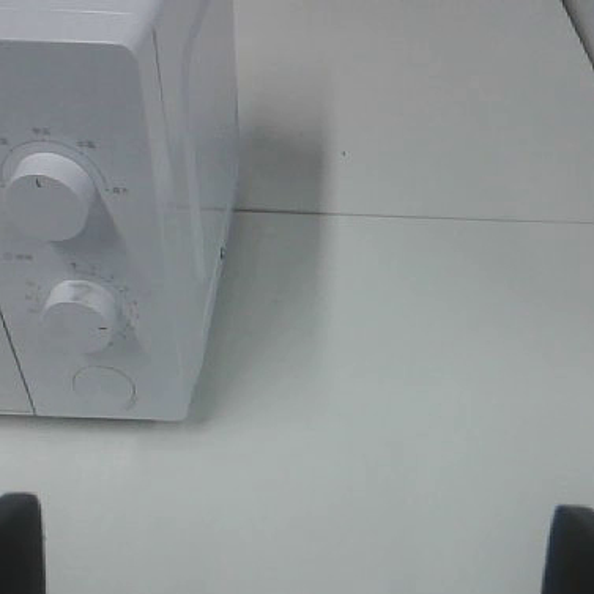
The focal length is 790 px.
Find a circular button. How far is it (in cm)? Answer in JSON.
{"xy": [104, 389], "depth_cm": 45.9}
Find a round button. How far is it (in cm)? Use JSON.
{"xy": [48, 193], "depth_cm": 34.6}
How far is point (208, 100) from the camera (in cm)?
49.7
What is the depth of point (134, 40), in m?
0.323
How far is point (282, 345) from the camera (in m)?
0.543
